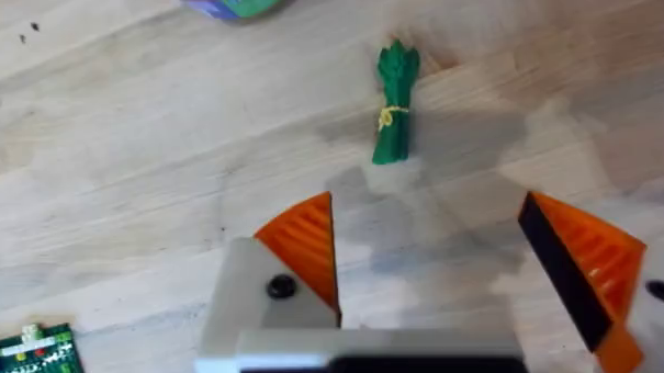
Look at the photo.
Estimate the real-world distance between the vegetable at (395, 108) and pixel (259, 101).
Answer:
127 millimeters.
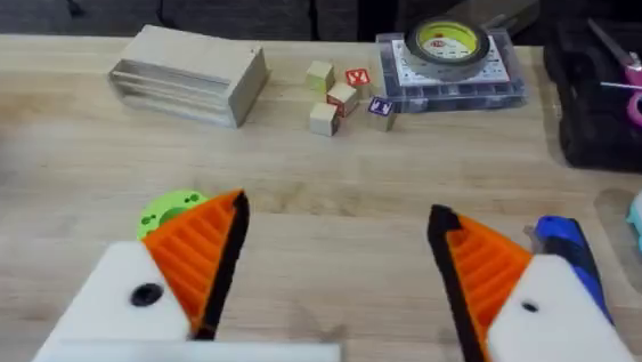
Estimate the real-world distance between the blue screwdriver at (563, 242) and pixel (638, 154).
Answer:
159 millimeters.
